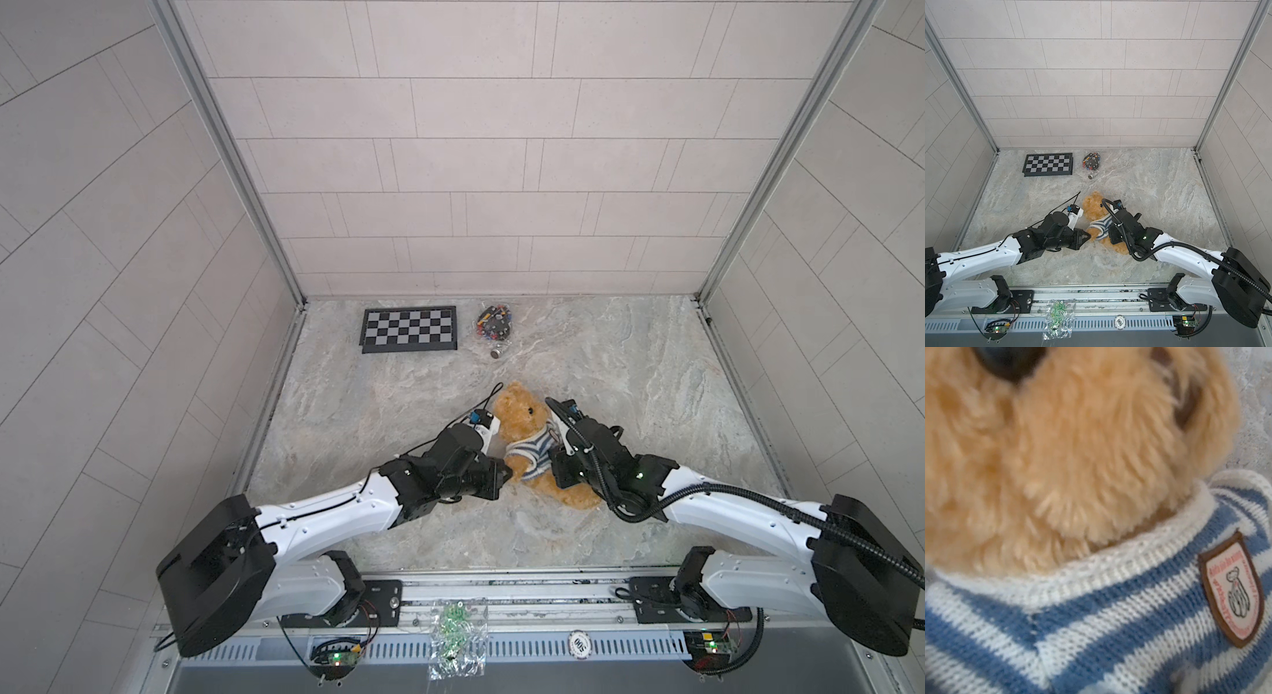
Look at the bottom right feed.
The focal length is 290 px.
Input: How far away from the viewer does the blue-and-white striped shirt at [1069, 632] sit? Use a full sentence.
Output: The estimated depth of the blue-and-white striped shirt at [1069, 632] from the camera is 8.7 cm.
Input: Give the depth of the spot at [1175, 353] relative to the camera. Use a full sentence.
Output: Looking through the camera, the spot at [1175, 353] is about 7.4 cm away.
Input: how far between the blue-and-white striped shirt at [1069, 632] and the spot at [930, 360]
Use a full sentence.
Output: Taking depth into account, the blue-and-white striped shirt at [1069, 632] and the spot at [930, 360] are 7.0 cm apart.
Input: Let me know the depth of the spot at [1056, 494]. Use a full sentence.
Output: The photo places the spot at [1056, 494] at a depth of 7.7 cm.
